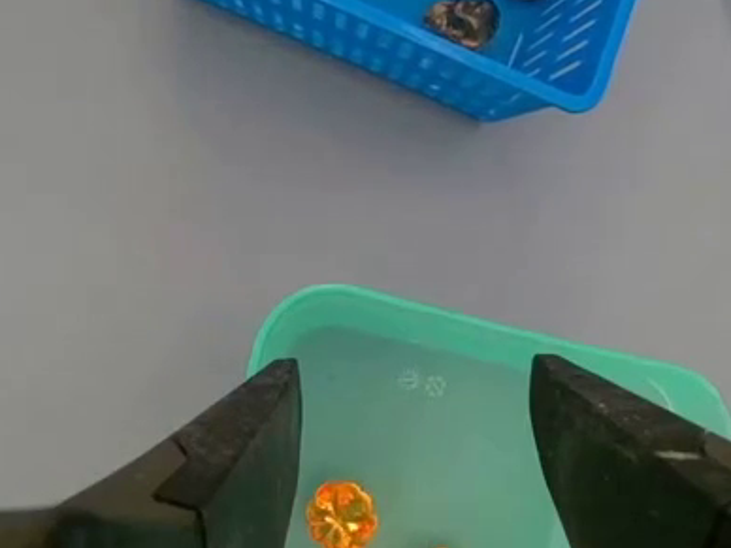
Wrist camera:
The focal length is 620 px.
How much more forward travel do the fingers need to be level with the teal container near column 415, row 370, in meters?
0.095 m
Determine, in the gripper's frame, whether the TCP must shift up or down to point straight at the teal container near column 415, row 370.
Down
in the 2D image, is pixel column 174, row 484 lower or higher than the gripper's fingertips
Lower
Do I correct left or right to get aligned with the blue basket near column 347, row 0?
Left
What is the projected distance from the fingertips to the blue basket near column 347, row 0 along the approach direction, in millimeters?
86 mm
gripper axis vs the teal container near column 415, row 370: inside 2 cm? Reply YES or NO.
NO
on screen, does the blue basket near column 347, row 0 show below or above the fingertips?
Above
